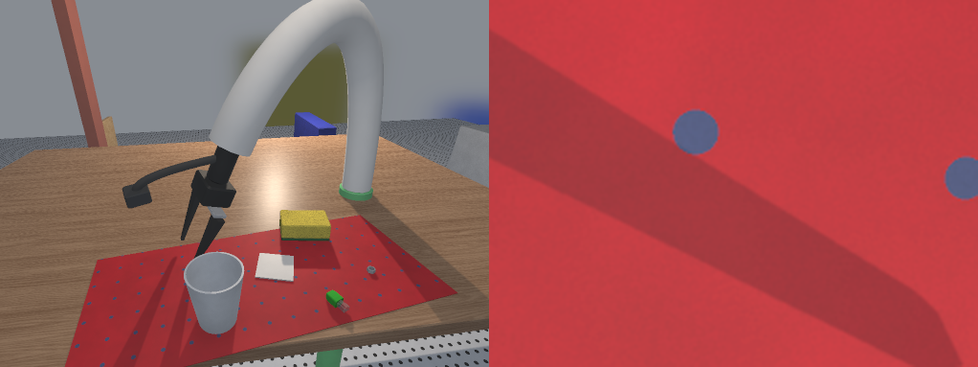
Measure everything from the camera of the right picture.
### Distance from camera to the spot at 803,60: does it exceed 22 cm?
no

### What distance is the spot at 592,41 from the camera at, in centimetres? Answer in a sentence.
From the viewpoint of this photo, the spot at 592,41 is 15.2 cm away.

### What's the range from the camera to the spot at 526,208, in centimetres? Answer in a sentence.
Relative to the camera, the spot at 526,208 sits at a depth of 15.5 cm.

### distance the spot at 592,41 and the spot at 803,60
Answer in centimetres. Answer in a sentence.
The segment joining the spot at 592,41 and the spot at 803,60 has a length of 2.9 cm.

